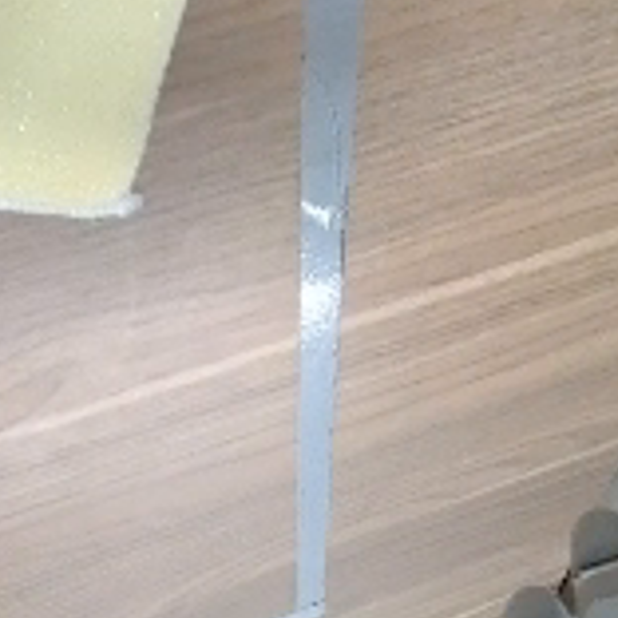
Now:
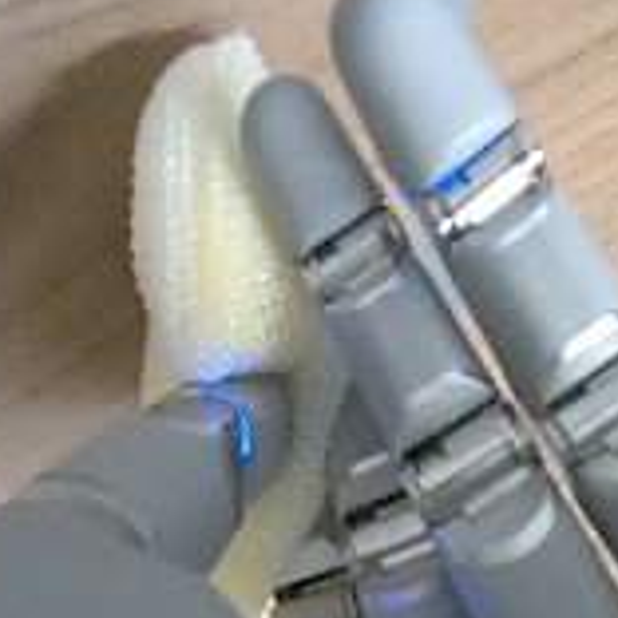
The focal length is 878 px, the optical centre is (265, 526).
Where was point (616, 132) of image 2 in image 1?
out of view
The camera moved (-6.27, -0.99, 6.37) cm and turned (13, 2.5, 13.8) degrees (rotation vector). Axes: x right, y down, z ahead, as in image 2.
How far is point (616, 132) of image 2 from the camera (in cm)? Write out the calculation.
In image 1: out of view, so can't triangulate
Estimated depth: about 24.1 cm
